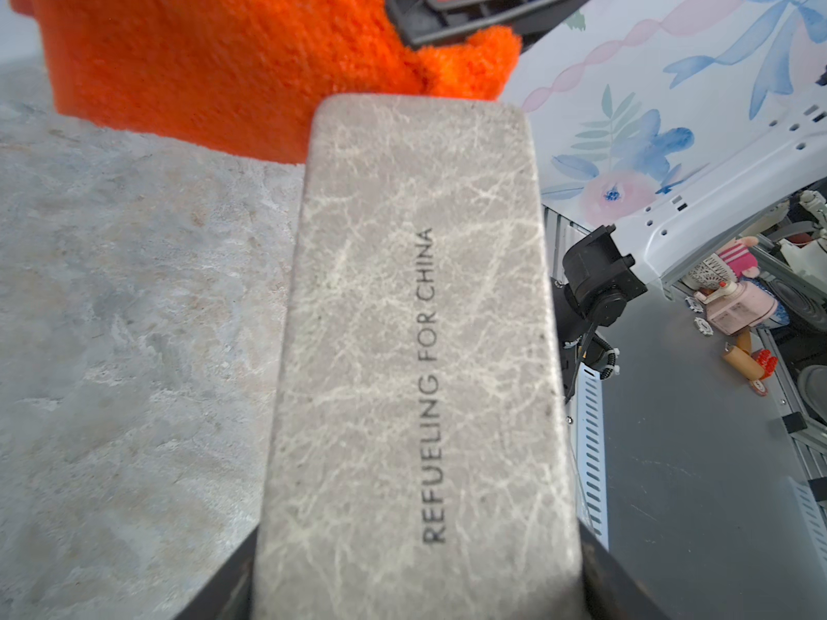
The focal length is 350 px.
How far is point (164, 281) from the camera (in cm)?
34.3
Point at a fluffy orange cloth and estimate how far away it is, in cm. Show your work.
Position in the image: (220, 74)
Edges: (51, 81), (506, 81)
Span in pixels = 506 - 51 = 455 px
Actual span ≈ 14.4 cm
Distance = focal length · actual span / span in pixels = 350 · 14.4 / 455 = 11.1 cm
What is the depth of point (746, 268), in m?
0.739
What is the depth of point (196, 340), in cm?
32.4
